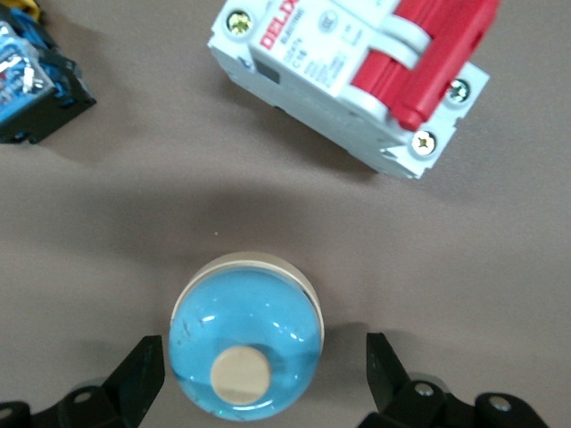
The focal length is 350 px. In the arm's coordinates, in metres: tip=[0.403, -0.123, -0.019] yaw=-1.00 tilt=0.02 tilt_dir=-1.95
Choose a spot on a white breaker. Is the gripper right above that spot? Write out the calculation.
White breaker: pixel (300, 70)
Spot straight below the gripper: (264, 340)
Gap right in the picture ≈ 0.013 m
Gap up in the picture ≈ 0.102 m
Picture right, in the arm's axes = (cos(yaw), sin(yaw)) = (cos(-1.00), sin(-1.00)) = (0.540, -0.841)
Picture up, in the arm's axes = (-sin(yaw), cos(yaw)) = (0.841, 0.540)
Move = gap right · picture right + gap up · picture up = 0.013 · (0.540, -0.841) + 0.102 · (0.841, 0.540) = (0.093, 0.044) m
Goal = tip + move = (0.403, -0.123) + (0.093, 0.044) = (0.496, -0.079) m
Distance to move = √(0.093² + 0.044²) = 0.103 m
Lined up (within 0.02 m)? 0.103 ≥ 0.02, so no
